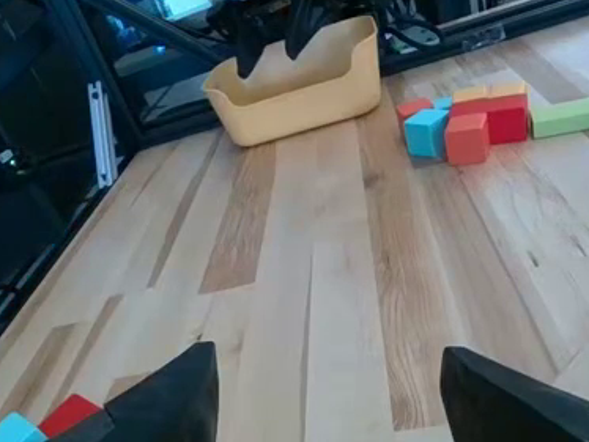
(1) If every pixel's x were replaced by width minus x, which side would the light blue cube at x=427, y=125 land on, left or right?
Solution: left
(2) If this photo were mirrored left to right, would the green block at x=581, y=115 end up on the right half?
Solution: no
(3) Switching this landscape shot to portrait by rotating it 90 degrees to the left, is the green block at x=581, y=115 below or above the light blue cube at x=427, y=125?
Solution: above
